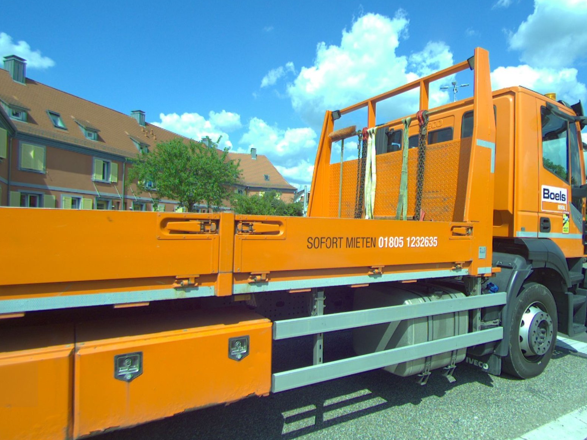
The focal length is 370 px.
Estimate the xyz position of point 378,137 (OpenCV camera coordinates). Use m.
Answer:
(1.15, -1.07, 4.99)

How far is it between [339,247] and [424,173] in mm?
1889

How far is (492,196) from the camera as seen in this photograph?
3757mm

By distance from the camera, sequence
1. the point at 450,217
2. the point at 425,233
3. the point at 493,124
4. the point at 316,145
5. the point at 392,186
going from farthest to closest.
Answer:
the point at 316,145
the point at 392,186
the point at 450,217
the point at 493,124
the point at 425,233

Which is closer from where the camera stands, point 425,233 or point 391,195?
point 425,233

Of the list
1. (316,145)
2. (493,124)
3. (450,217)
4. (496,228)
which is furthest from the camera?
(316,145)

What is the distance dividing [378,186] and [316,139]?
3.97 ft

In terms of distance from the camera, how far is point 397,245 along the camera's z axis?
8.49 ft

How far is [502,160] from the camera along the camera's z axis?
145 inches

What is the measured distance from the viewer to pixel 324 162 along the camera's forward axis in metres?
5.29

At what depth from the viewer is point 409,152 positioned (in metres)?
3.97

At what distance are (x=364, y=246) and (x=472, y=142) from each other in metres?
1.50

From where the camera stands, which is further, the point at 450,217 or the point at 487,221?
the point at 487,221

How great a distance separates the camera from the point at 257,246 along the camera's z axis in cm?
202

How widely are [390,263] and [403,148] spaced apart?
2615 mm

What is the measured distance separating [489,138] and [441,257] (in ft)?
5.40

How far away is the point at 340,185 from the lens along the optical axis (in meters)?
5.02

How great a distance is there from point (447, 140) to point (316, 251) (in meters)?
2.08

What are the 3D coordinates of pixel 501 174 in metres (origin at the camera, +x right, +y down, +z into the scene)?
(2.08, -0.43, 3.70)

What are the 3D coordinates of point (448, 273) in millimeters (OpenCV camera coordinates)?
(1255, 415, 2984)

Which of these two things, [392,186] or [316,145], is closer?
[392,186]

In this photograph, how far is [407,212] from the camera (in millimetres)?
3983

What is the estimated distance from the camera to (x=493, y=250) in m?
4.32
